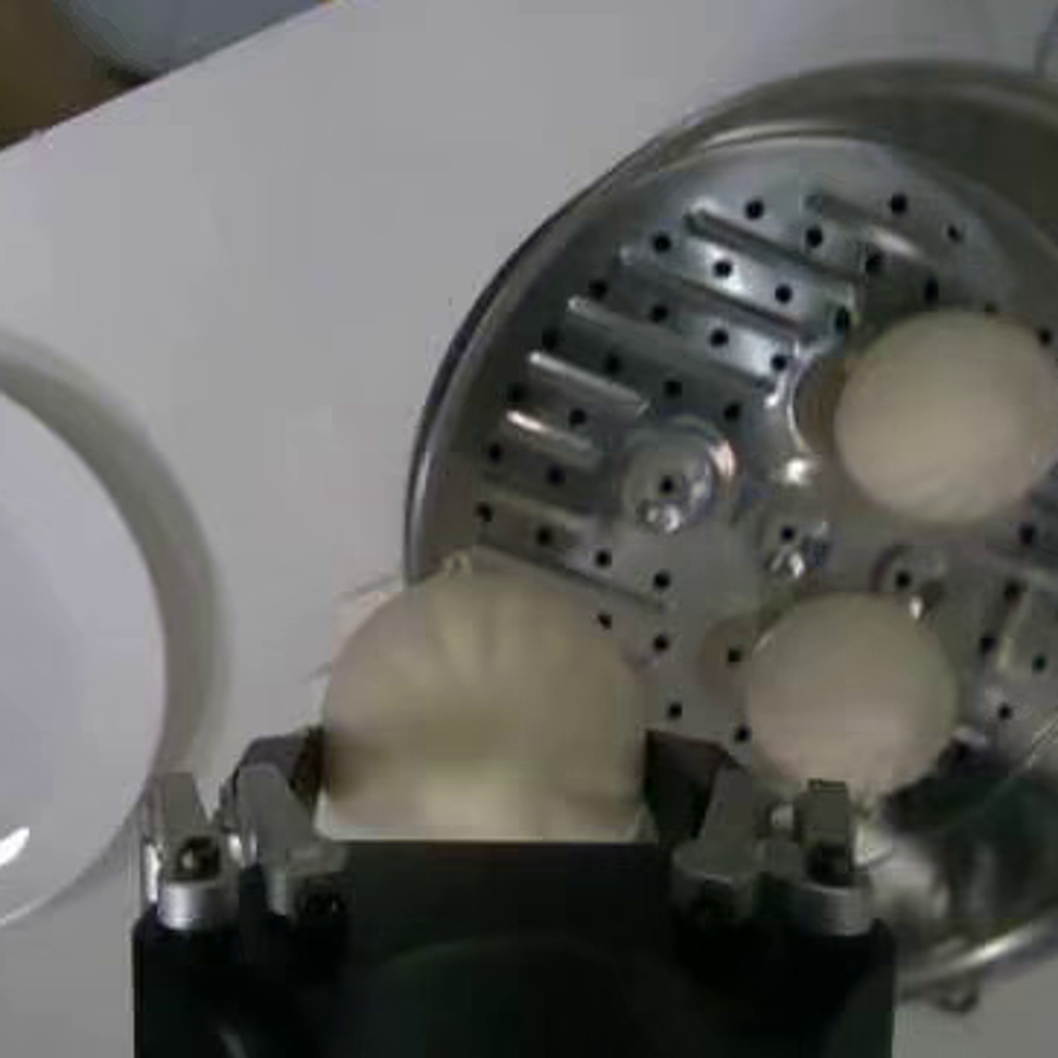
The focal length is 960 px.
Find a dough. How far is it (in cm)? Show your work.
Location: (954, 409)
Edges: (950, 313), (950, 523)
Span in pixels = 523 − 313 = 210 px
Actual span ≈ 7.3 cm
Depth = focal length × actual span ÷ span in pixels = 960 × 7.3 ÷ 210 = 33.4 cm
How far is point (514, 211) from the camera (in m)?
0.485
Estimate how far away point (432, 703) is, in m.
0.223
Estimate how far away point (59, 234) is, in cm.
47.8
